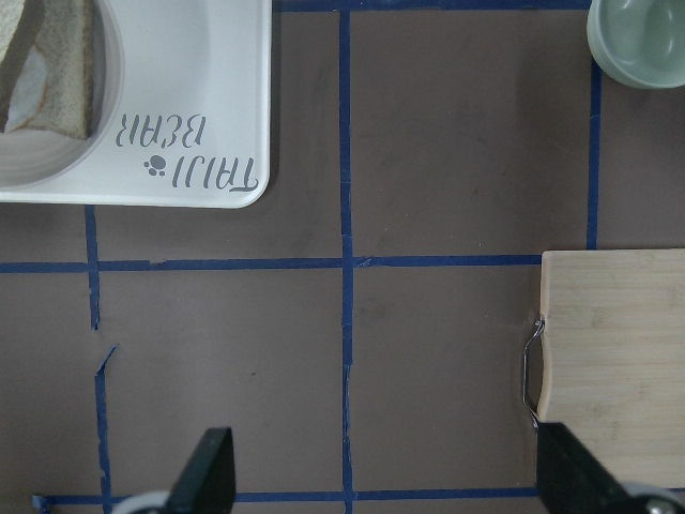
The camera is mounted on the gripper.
<question>Looking at this photo, what's the depth of the surface at [511, 394]?</question>
<answer>about 0.495 metres</answer>
<question>Looking at this photo, what's the depth of the surface at [455, 272]?</question>
<answer>about 0.482 metres</answer>
<question>Looking at this photo, what's the depth of the surface at [111, 186]?</question>
<answer>about 0.468 metres</answer>
<question>Looking at this photo, what's the depth of the surface at [94, 161]?</question>
<answer>about 0.466 metres</answer>
<question>Looking at this photo, what's the depth of the surface at [158, 38]?</question>
<answer>about 0.455 metres</answer>
<question>Looking at this photo, what's the depth of the surface at [500, 183]?</question>
<answer>about 0.475 metres</answer>
<question>How far into the scene is the surface at [596, 346], counting from the camera?</question>
<answer>about 0.474 metres</answer>
